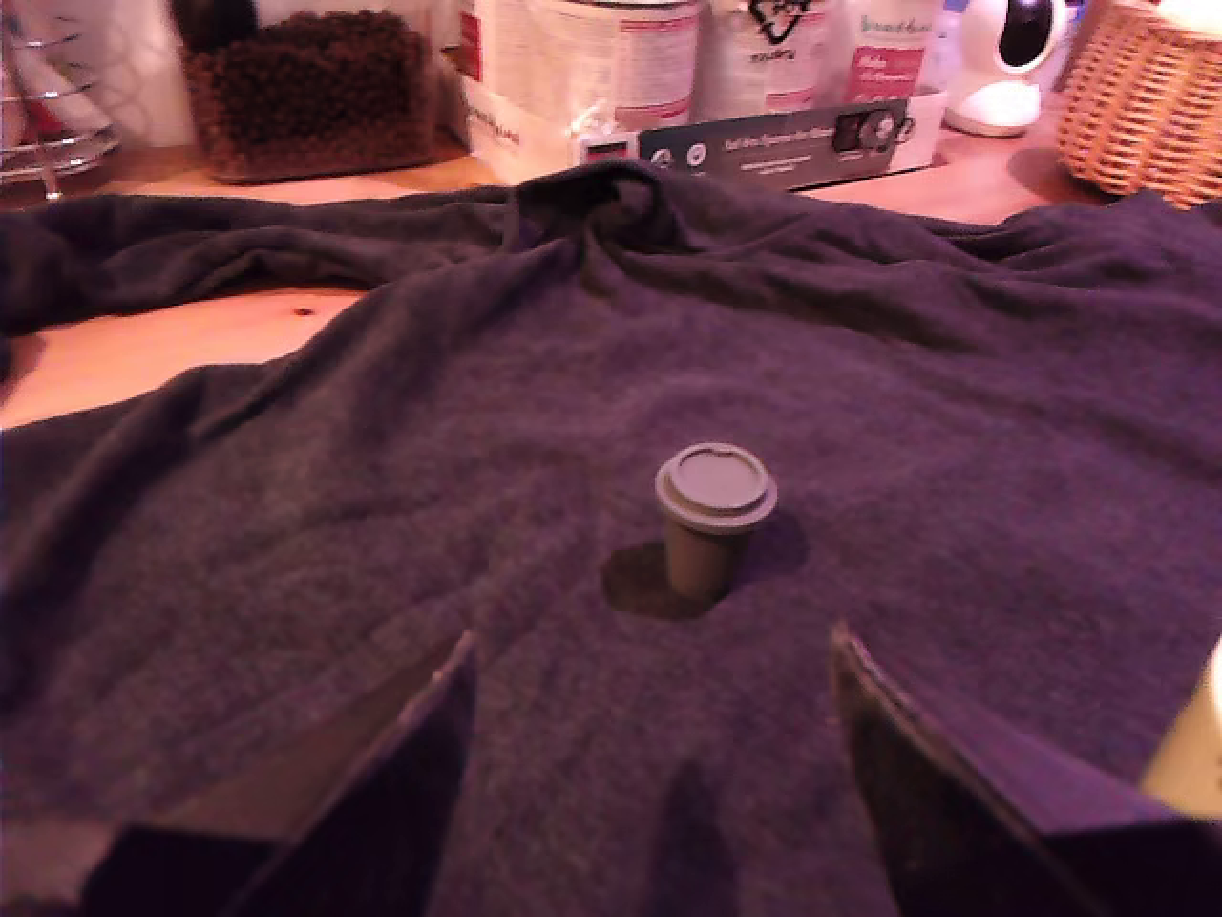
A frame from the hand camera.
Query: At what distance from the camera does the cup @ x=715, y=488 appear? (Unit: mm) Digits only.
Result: 251
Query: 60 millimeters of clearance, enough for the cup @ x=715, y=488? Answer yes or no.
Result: Yes
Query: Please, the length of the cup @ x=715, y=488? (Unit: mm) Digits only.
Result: 45
